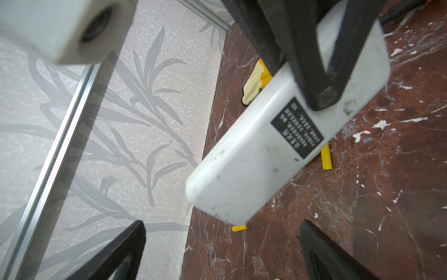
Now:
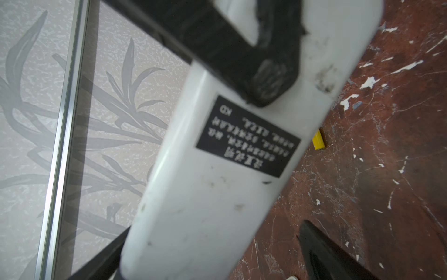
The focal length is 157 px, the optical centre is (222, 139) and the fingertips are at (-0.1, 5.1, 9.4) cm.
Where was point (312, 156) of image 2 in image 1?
[319, 175]
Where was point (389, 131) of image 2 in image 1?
[391, 167]
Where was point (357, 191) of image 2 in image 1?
[353, 211]
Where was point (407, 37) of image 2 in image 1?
[418, 96]
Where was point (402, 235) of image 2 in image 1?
[386, 254]
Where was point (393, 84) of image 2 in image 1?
[401, 130]
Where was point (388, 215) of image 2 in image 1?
[377, 235]
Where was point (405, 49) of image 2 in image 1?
[415, 106]
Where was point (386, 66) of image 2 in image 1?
[397, 115]
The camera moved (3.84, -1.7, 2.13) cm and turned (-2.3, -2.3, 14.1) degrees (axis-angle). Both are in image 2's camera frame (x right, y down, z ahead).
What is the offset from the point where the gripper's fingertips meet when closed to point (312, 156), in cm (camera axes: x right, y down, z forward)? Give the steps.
In image 1: (319, 175)
Lens distortion: small, but non-square pixels can throw off triangulation
Estimated depth ~ 19.4 cm
Right of the camera = (x - centre x) * depth / focal length = (312 - 222) * 19.4 / 157 = 11.1 cm
Down from the camera = (y - centre y) * depth / focal length = (156 - 139) * 19.4 / 157 = 2.1 cm
From the fingertips = (right, down, depth) - fingertips = (11.1, 2.1, 19.4) - (-0.1, 5.1, 9.4) = (11.2, -3.0, 10.0) cm
If I closed now, would that point be between the fingertips? no
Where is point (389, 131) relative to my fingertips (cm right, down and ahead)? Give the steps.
In image 1: (391, 167)
Lens distortion: small
Corrected for the turn = (391, 167) rotated by (2.3, 2.3, -14.1) degrees = (406, 117)
Disparity in x = 406 - 389 = 17 px
Pixels from centre = 406 - 222 = 184 px
Depth = (focal length * move right - pixels from centre * move ahead) / disparity = (157 * 3.84 - 184 * 2.13) / 17 = (602.88 - 391.92) / 17 = 210.96 / 17 = 12.4 cm
Right of the camera = (x - centre x) * depth / focal length = (389 - 222) * 12.4 / 157 = 13.2 cm
Down from the camera = (y - centre y) * depth / focal length = (131 - 139) * 12.4 / 157 = -0.6 cm
From the fingertips = (right, down, depth) - fingertips = (13.2, -0.6, 12.4) - (-0.1, 5.1, 9.4) = (13.3, -5.7, 3.0) cm
If I closed now, would that point be between the fingertips? no
